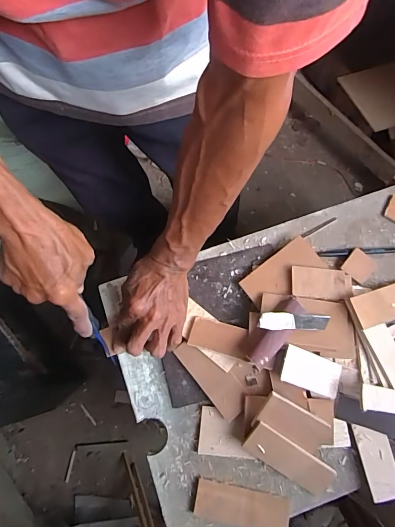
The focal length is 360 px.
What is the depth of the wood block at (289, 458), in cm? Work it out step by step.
Endpoints: (249, 434), (329, 486)
True size ~ 11.3 cm
Size in pixels = sqrt((329 - 249)**2 + (486 - 434)**2) = 95 px
Depth = focal length * true size / size in pixels = 360 * 11.3 / 95 = 42.8 cm
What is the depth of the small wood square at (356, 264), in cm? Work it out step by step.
Endpoints: (347, 257), (371, 276)
True size ~ 4.3 cm
Size in pixels = sqrt((371 - 347)**2 + (276 - 257)**2) = 31 px
Depth = focal length * true size / size in pixels = 360 * 4.3 / 31 = 49.9 cm
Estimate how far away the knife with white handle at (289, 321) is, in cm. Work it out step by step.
Endpoints: (258, 321), (329, 321)
True size ~ 8.7 cm
Size in pixels = 329 - 258 = 71 px
Depth = focal length * true size / size in pixels = 360 * 8.7 / 71 = 44.1 cm
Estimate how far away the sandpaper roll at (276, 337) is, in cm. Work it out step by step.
Endpoints: (301, 304), (249, 360)
True size ~ 9.3 cm
Size in pixels = sqrt((301 - 249)**2 + (360 - 304)**2) = 76 px
Depth = focal length * true size / size in pixels = 360 * 9.3 / 76 = 44.1 cm
